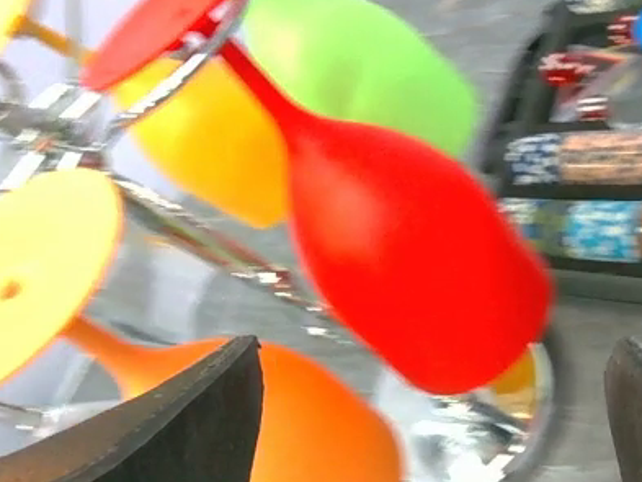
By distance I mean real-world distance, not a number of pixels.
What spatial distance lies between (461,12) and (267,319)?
36.3cm

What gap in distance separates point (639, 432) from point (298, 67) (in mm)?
233

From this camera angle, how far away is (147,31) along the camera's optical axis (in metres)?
0.213

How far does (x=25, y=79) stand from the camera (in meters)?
0.849

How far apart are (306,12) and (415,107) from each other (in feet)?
0.205

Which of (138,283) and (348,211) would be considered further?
(138,283)

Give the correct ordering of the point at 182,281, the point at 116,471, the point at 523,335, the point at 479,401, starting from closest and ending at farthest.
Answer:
the point at 116,471 → the point at 523,335 → the point at 479,401 → the point at 182,281

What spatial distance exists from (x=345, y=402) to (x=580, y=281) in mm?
216

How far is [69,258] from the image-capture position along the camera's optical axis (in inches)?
7.53

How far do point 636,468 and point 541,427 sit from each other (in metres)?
0.328

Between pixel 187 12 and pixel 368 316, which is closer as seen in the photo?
pixel 187 12

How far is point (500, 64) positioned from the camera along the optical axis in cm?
63.6

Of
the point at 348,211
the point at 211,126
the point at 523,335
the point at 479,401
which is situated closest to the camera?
the point at 348,211

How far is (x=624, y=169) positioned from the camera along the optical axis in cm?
41.6

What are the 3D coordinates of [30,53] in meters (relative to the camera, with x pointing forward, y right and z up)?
(0.849, -0.314, 0.206)

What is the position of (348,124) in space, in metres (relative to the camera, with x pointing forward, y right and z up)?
(0.245, 0.010, 0.039)

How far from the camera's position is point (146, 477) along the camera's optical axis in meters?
0.093

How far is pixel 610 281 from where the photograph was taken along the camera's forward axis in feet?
1.321

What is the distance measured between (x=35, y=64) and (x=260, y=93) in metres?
0.703

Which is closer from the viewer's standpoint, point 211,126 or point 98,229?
point 98,229

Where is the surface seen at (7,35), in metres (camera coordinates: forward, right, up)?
(0.327, -0.130, 0.086)

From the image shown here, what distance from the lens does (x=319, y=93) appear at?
0.312 m

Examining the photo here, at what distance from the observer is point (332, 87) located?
31.2 centimetres
